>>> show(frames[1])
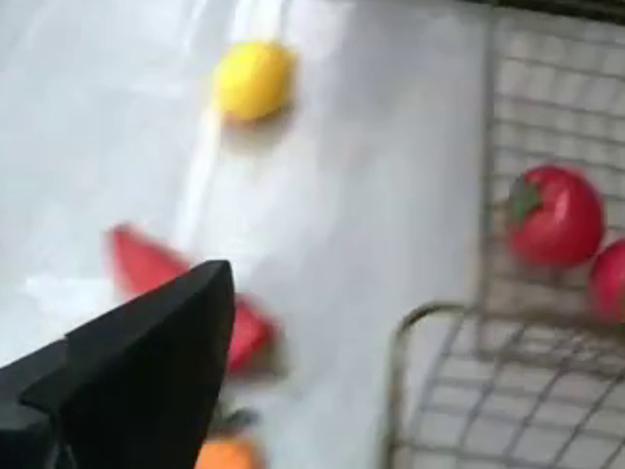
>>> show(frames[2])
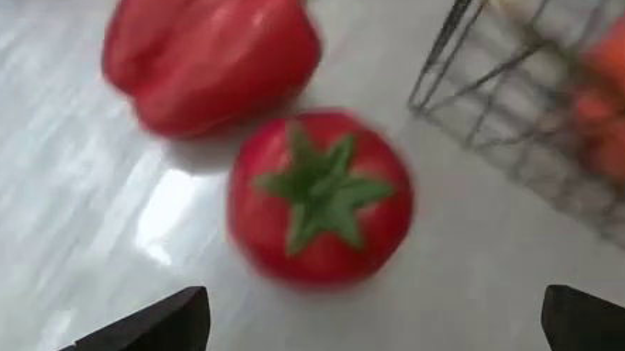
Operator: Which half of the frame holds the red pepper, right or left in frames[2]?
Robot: left
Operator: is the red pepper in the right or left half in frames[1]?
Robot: left
